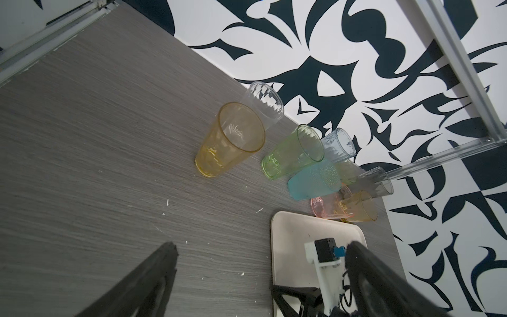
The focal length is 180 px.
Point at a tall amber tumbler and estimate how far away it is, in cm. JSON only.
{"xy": [215, 156], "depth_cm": 28.4}
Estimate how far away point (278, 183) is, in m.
0.460
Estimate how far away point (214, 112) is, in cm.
42.9
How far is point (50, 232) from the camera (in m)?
0.207
